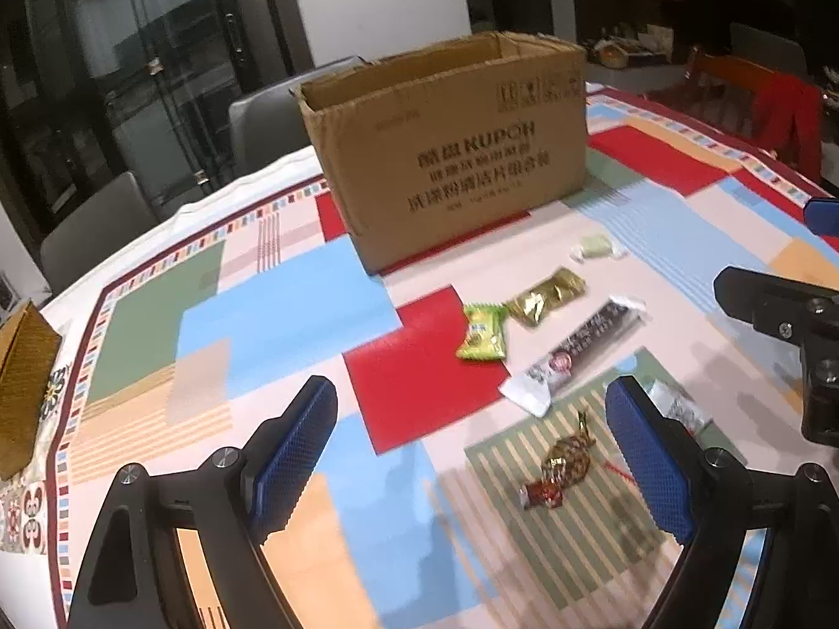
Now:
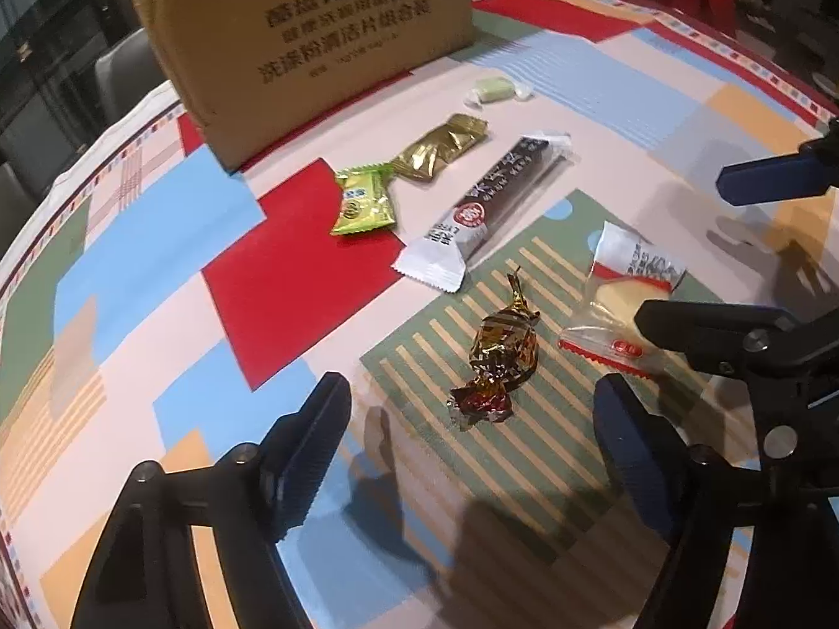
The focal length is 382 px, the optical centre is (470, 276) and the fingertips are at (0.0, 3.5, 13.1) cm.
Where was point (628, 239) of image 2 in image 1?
[669, 394]
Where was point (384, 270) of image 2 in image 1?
[492, 390]
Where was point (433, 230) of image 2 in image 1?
[532, 369]
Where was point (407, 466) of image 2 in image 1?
[482, 527]
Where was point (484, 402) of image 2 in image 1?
[544, 494]
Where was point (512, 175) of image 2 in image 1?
[596, 336]
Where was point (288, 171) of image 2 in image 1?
[422, 289]
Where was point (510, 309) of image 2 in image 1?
[575, 436]
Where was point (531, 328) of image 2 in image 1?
[586, 452]
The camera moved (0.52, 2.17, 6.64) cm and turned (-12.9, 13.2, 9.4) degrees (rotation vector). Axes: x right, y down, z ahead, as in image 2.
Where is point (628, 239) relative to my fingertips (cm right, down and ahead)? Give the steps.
Same point in image 1: (669, 394)
Lens distortion: too large to triangulate
Depth ≈ 15.4 cm
Right of the camera ≈ 6.8 cm
Down from the camera ≈ -1.6 cm
Offset = (right, down, depth) − fingertips = (6.8, -1.6, 15.4) − (0.0, 3.5, 13.1) = (6.8, -5.1, 2.3) cm
Between the fingers? no
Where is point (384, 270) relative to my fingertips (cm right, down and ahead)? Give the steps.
Same point in image 1: (492, 390)
Lens distortion: too large to triangulate
Depth ≈ 16.8 cm
Right of the camera = (x − centre x) × depth ÷ focal length = (384 − 470) × 16.8 ÷ 382 = -3.8 cm
Down from the camera = (y − centre y) × depth ÷ focal length = (270 − 276) × 16.8 ÷ 382 = -0.3 cm
Offset = (right, down, depth) − fingertips = (-3.8, -0.3, 16.8) − (0.0, 3.5, 13.1) = (-3.8, -3.8, 3.7) cm
Between the fingers? no
